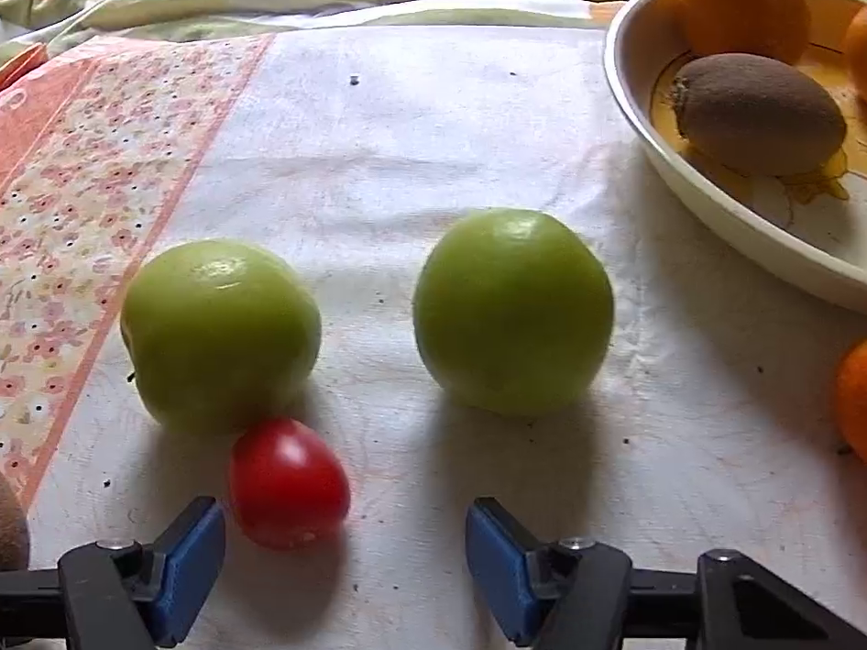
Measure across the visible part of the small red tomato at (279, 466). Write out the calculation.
Physical size ~ 3.3 cm
Opposite edges: (263, 422), (308, 543)
Size in pixels = sqrt((308 - 263)**2 + (543 - 422)**2) = 129 px
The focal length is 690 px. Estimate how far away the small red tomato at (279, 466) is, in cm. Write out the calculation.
Distance = focal length * physical size / size in pixels = 690 * 3.3 / 129 = 17.7 cm
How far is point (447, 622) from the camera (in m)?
0.157
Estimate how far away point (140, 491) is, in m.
0.196
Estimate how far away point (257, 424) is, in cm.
17.9
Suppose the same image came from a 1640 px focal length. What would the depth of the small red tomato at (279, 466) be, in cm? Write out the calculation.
Distance = focal length * physical size / size in pixels = 1640 * 3.3 / 129 = 42.0 cm
